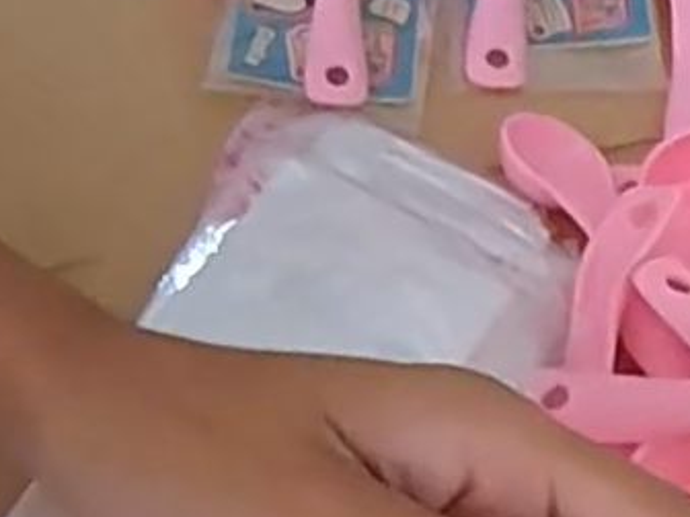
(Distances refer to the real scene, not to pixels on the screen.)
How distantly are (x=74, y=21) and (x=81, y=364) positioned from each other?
0.248 meters

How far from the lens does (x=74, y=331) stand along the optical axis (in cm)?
23.6

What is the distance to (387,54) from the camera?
0.396 metres

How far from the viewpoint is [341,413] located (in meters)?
0.212

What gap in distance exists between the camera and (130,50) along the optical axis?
0.453 metres

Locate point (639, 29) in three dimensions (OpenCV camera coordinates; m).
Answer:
(0.097, -0.076, 0.414)

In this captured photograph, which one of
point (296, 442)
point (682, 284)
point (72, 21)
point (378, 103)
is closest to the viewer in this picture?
point (296, 442)

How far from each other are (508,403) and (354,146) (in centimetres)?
15.7

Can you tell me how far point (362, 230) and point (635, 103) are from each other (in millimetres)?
116

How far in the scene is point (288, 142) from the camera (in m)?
0.355

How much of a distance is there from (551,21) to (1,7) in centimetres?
19.8

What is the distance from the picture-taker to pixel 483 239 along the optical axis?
0.351 metres

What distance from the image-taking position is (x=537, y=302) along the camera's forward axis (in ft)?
1.126

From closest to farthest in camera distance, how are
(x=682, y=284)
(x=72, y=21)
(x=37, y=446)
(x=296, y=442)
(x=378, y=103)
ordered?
(x=296, y=442)
(x=37, y=446)
(x=682, y=284)
(x=378, y=103)
(x=72, y=21)

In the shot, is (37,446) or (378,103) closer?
(37,446)

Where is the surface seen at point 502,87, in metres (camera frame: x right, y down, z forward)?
(0.051, -0.056, 0.403)

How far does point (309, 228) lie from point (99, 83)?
15.3 cm

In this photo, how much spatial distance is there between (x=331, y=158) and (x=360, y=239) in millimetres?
26

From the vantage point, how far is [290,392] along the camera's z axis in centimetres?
21.6

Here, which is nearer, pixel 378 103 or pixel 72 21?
pixel 378 103

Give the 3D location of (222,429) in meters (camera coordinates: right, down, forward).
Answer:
(-0.021, 0.030, 0.211)

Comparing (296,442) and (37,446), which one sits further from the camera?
(37,446)

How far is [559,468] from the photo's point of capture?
21.3 cm
